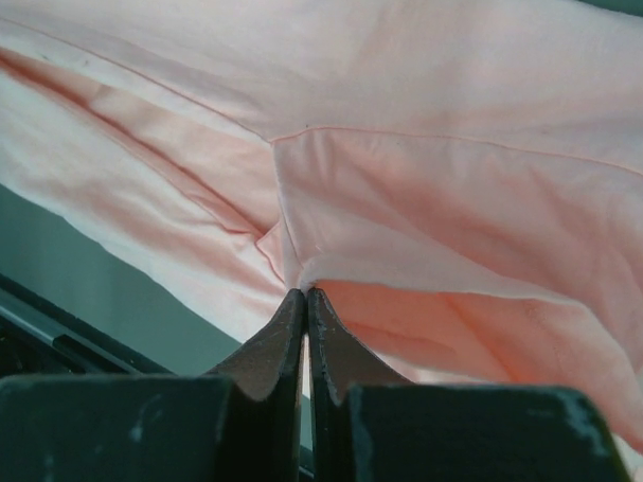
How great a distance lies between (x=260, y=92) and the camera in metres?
0.244

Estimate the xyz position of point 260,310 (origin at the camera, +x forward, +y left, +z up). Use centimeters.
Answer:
(26.8, 4.0, -4.5)

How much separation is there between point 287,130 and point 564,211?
0.496 ft

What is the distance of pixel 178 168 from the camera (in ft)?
0.937

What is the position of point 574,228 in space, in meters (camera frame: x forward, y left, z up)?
(0.195, -0.120, 0.006)

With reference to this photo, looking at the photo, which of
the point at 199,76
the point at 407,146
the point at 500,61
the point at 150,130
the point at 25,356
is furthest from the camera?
the point at 25,356

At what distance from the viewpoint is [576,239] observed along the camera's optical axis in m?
0.196

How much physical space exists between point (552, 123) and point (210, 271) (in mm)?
213

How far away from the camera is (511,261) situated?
8.21 inches

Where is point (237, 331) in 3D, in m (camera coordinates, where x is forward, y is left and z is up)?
(0.283, 0.057, -0.062)

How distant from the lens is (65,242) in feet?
1.180

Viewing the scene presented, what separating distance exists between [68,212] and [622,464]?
1.214ft

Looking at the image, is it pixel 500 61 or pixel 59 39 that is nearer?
pixel 500 61

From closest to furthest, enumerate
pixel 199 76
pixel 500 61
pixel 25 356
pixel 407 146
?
pixel 500 61 < pixel 407 146 < pixel 199 76 < pixel 25 356

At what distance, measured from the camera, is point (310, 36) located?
0.733ft

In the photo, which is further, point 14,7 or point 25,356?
point 25,356

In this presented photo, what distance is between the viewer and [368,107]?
221mm

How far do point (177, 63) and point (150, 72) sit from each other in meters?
0.024

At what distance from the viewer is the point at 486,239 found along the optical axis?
0.212 meters

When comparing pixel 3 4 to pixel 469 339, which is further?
pixel 3 4

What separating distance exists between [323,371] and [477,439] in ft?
0.163

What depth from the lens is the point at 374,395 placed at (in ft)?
0.109

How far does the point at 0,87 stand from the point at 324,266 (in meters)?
0.335
